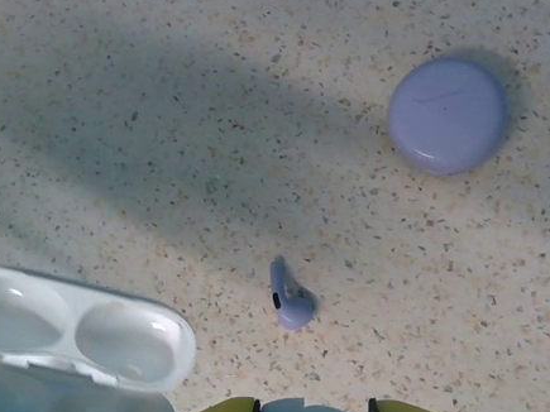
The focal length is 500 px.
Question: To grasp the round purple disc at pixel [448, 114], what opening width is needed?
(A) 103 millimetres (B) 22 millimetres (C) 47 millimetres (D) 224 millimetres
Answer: C

